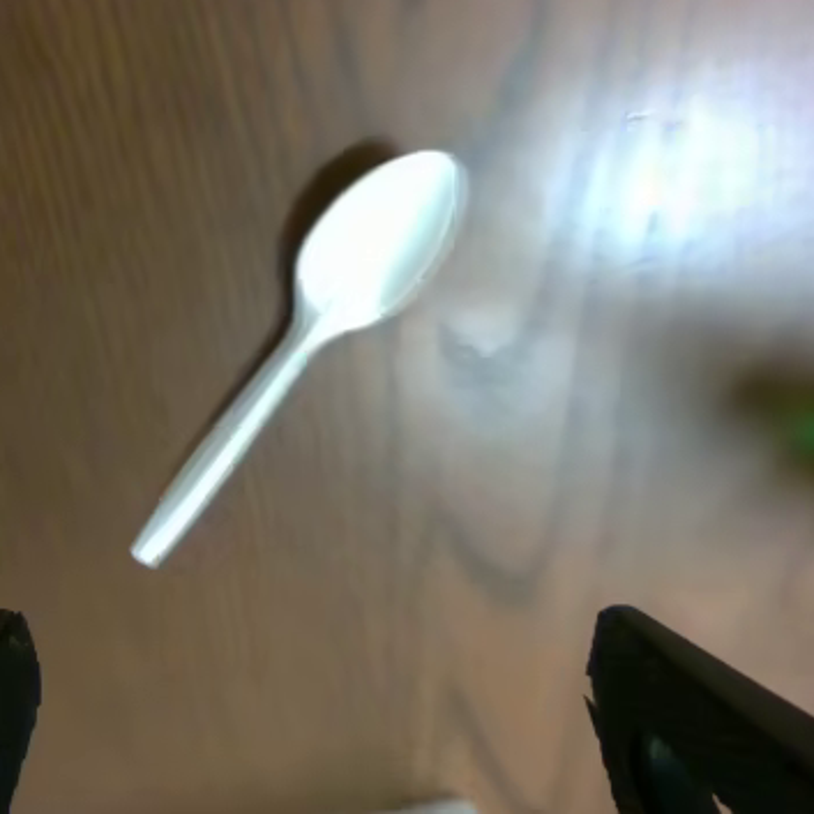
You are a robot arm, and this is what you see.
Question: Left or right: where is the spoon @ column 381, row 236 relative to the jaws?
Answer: right

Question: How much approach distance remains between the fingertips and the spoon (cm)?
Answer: 16.1 centimeters

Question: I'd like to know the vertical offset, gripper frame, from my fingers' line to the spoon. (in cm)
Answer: up 2.0 centimeters

